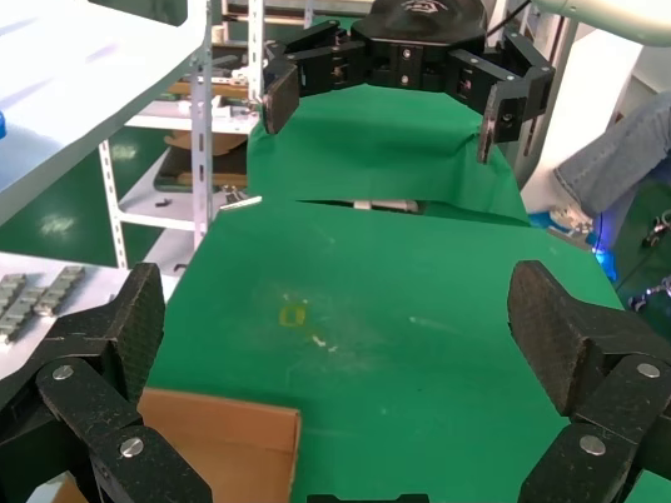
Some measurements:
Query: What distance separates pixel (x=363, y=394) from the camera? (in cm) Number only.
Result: 61.6
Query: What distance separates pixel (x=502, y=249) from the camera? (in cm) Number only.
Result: 88.7
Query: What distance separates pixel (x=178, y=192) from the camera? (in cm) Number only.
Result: 192.8
